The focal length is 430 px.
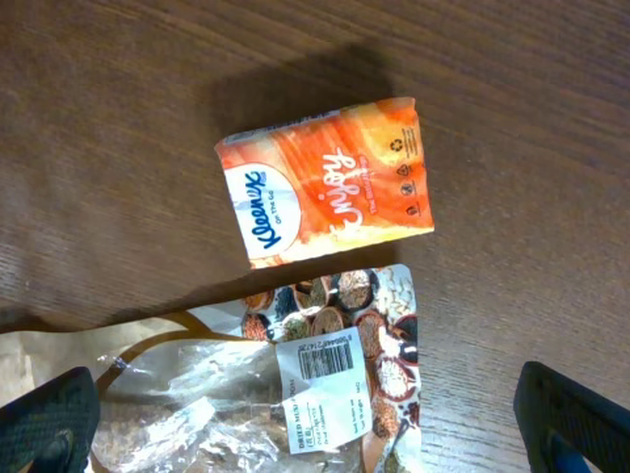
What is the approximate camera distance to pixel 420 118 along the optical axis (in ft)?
0.59

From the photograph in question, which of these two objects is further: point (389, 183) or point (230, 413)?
point (230, 413)

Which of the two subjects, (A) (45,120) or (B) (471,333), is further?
(B) (471,333)

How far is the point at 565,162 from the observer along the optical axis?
183 mm

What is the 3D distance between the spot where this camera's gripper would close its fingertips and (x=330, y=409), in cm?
10.0

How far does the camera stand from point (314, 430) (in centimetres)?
18.6

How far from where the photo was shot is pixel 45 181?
0.19 metres

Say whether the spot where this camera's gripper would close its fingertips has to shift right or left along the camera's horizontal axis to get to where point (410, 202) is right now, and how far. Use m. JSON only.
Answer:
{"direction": "right", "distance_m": 0.038}

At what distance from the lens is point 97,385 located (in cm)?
20.3

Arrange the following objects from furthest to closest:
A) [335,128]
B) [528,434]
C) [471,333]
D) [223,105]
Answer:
[471,333] → [223,105] → [335,128] → [528,434]

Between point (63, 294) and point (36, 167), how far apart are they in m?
0.06

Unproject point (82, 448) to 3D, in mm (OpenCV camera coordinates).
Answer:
(-49, 44, 88)

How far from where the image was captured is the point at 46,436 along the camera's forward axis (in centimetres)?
7.7

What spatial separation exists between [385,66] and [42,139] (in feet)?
0.49

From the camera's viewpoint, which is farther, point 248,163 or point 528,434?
point 248,163

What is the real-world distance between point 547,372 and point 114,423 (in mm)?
186

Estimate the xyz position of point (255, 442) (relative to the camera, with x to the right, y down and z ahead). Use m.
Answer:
(-0.027, 0.093, 0.191)

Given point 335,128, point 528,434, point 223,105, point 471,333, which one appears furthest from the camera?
point 471,333

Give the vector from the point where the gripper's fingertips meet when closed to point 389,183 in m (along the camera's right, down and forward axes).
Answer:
(0.030, -0.054, 0.063)

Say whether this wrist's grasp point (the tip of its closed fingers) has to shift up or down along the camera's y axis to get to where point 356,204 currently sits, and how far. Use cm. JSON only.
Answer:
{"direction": "up", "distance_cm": 4.6}

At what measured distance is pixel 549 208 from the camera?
0.19 meters

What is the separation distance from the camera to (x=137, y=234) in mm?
196

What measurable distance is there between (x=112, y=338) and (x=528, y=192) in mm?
207

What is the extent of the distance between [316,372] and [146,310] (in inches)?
3.49

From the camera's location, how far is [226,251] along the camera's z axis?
0.20 m

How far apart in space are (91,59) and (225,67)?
0.06 m

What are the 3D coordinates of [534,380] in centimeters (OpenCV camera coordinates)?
(4.6, 3.0, 8.8)
